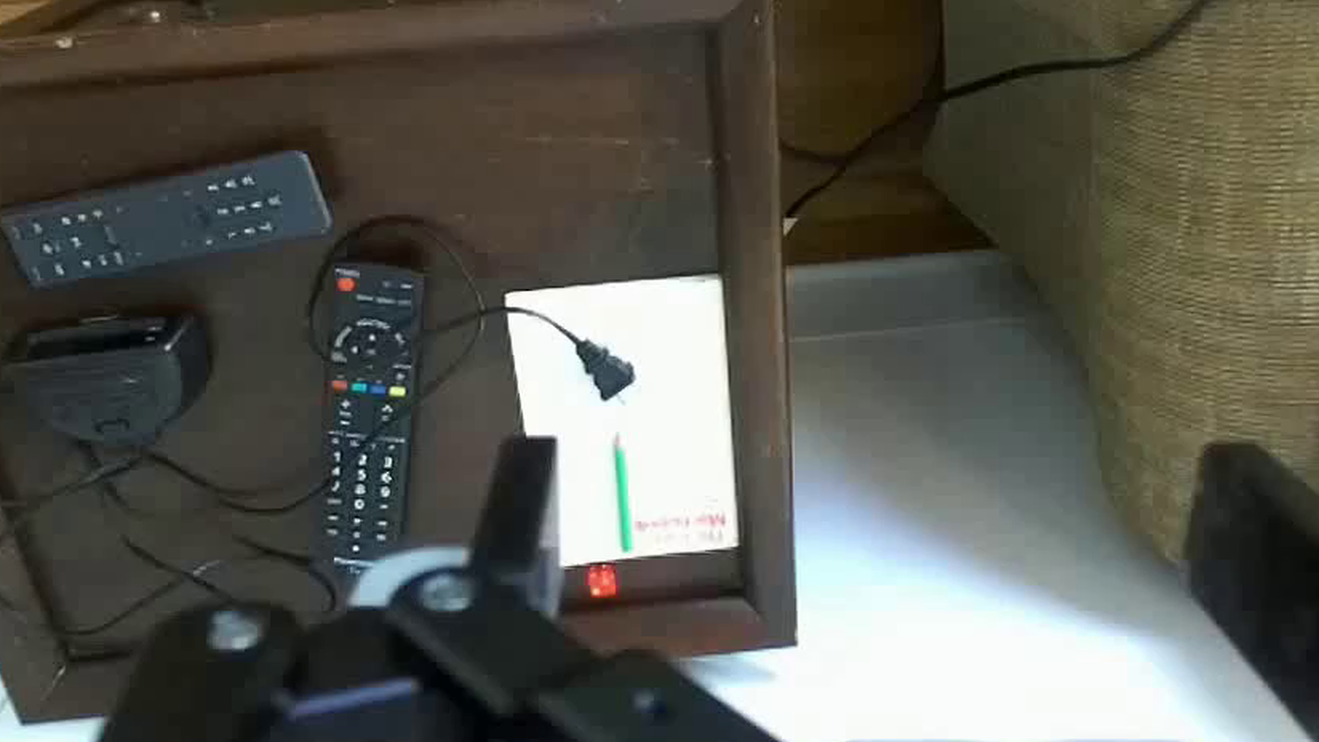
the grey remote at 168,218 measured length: 17.3 cm
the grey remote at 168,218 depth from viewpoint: 61.8 cm
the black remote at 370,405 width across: 4.6 cm
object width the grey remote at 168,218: 4.5 cm
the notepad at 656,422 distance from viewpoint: 70.3 cm
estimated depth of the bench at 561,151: 63.4 cm
